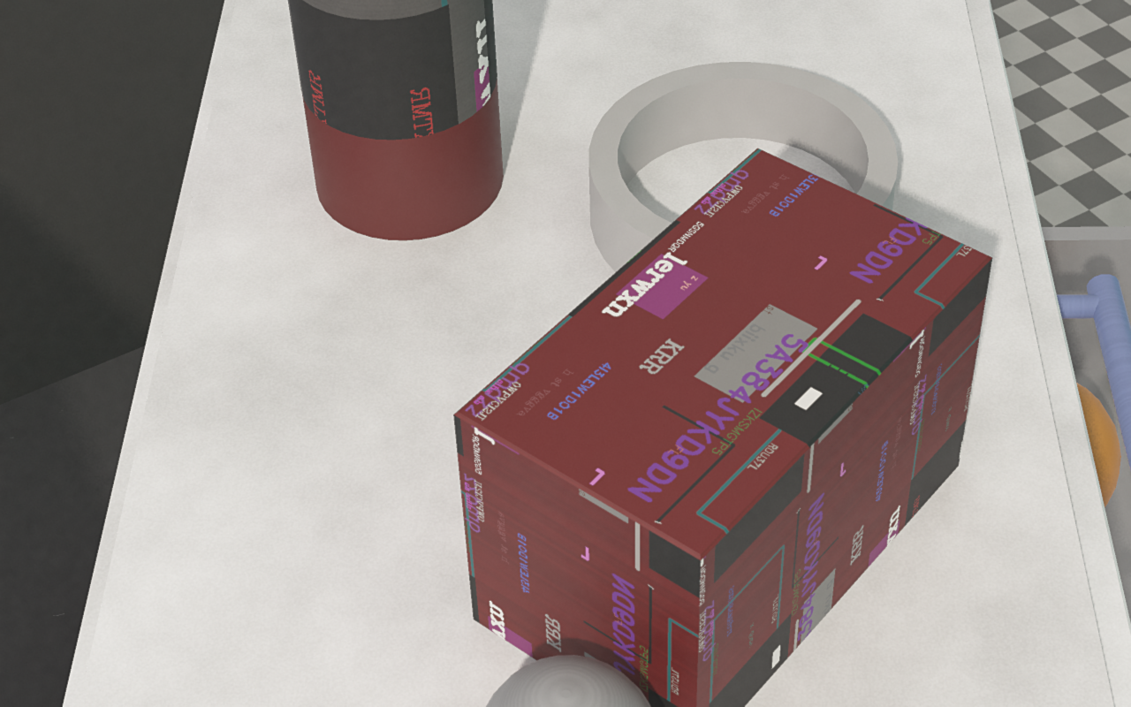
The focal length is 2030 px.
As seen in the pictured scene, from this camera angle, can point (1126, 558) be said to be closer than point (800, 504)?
No

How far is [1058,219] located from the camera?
2.46m

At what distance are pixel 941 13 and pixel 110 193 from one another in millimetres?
680

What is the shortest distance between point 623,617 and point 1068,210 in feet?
6.89

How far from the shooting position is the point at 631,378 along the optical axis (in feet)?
1.56

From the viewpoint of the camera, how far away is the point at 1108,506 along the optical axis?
0.81 meters

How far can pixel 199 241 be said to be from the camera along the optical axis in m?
0.63

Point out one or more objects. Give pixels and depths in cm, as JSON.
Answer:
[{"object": "box", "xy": [721, 435], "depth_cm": 46.2}]

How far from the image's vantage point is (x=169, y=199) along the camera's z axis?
4.184 feet

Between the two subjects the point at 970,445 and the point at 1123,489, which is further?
the point at 1123,489

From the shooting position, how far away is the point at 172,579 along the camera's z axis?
1.763 ft

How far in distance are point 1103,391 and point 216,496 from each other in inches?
17.40

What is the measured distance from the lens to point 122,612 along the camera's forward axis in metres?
0.53

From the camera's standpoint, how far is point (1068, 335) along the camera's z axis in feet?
2.80

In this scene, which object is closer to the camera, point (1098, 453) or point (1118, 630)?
point (1118, 630)

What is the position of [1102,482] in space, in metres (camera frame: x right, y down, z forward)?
(0.202, 0.049, 0.767)

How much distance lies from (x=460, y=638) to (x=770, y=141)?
0.22 metres

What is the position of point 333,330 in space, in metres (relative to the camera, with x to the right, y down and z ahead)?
(-0.069, -0.007, 0.603)
